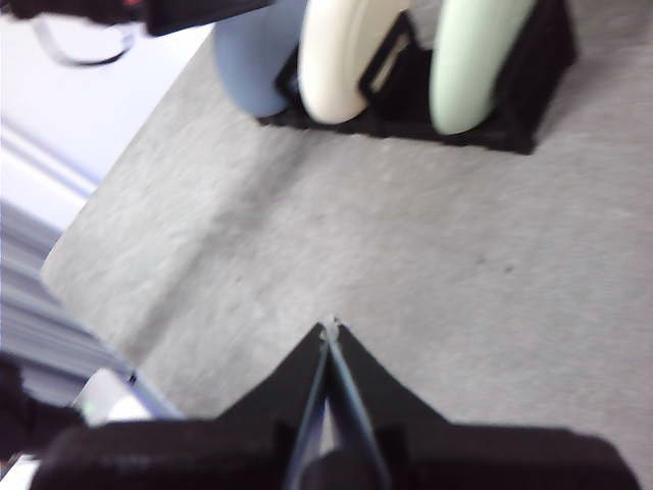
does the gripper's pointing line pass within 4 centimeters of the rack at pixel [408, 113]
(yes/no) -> no
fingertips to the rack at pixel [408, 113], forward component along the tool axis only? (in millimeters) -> around 404 millimeters
